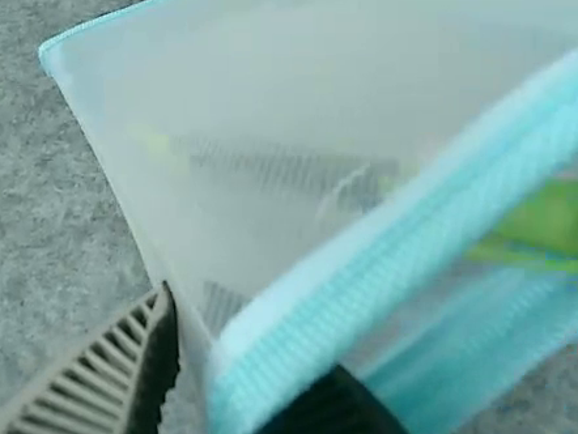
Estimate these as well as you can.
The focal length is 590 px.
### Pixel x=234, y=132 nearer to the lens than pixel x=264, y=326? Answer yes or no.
no

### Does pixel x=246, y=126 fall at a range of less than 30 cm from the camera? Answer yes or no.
yes

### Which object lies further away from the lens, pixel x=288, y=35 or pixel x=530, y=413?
pixel x=288, y=35

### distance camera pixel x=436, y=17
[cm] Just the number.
24.9

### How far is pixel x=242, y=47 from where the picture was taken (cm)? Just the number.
23.8

